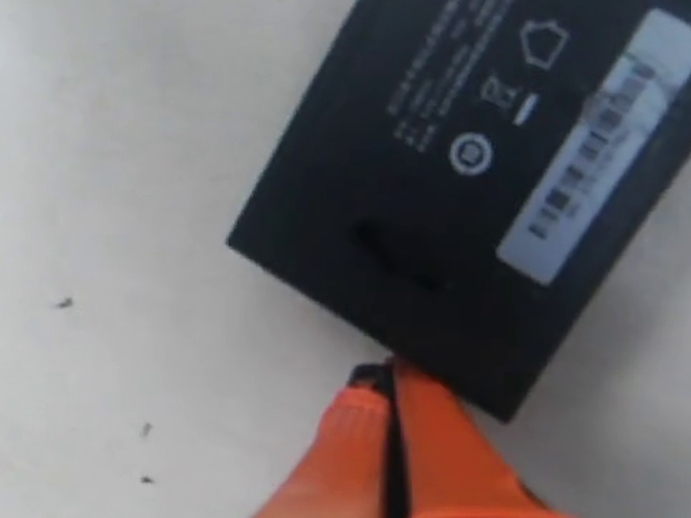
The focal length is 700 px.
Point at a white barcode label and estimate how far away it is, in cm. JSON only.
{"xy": [605, 172], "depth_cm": 10.0}
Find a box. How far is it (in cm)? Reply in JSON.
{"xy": [502, 158], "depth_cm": 10.2}
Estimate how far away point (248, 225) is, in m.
0.112
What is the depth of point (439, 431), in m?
0.092
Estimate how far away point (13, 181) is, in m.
0.140
